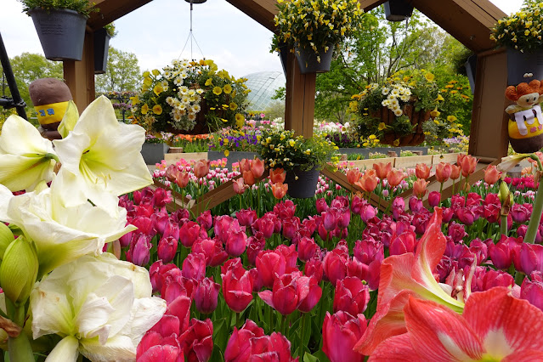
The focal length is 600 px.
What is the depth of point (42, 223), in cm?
98.8
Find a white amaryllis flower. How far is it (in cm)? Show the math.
Position in the image: (102, 157)
Edge pixels: (100, 206), (104, 96)
Apparent size = sqrt((104 - 100)^2 + (206 - 96)^2) = 110 px
True size ≈ 19.7 cm
Depth = focal length * true size / apparent size = 600 * 19.7 / 110 = 107.5 cm
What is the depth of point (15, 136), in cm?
106.8
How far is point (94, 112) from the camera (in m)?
1.057
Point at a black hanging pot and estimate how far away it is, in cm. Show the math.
Position in the image: (59, 32)
Edge pixels: (36, 8), (81, 57)
Apparent size = sqrt((81 - 36)^2 + (57 - 8)^2) = 67 px
True size ≈ 28.0 cm
Depth = focal length * true size / apparent size = 600 * 28.0 / 67 = 250.7 cm
